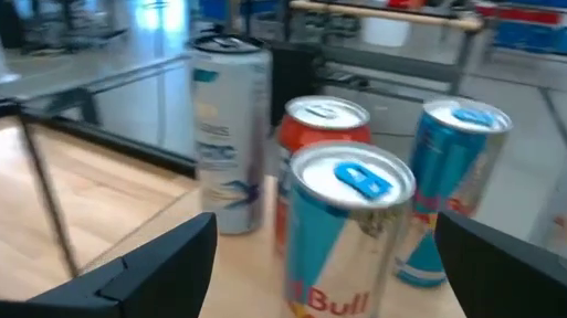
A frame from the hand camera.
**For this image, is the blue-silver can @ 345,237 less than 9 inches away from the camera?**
Yes

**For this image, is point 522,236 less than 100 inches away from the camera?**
Yes

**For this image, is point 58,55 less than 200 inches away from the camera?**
Yes

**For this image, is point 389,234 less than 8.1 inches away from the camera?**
Yes

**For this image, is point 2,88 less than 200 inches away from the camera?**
Yes

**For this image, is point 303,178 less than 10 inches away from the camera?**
Yes

